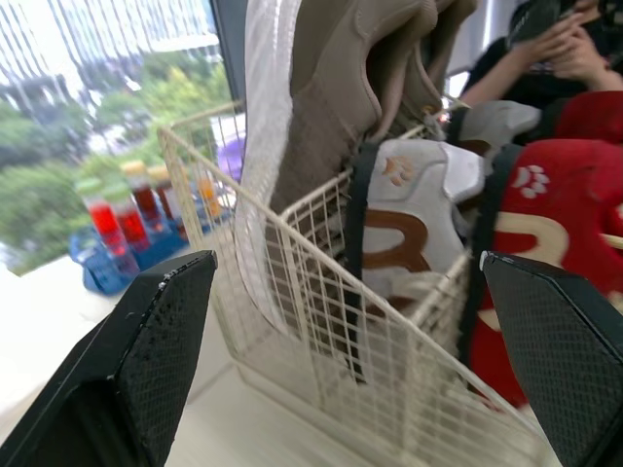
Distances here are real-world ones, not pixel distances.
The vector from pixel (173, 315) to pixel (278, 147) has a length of 16 centimetres.
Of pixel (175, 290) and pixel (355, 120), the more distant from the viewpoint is pixel (355, 120).
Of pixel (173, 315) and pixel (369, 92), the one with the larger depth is pixel (369, 92).
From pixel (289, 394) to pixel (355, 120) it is 20 centimetres.
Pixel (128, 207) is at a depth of 44 centimetres.
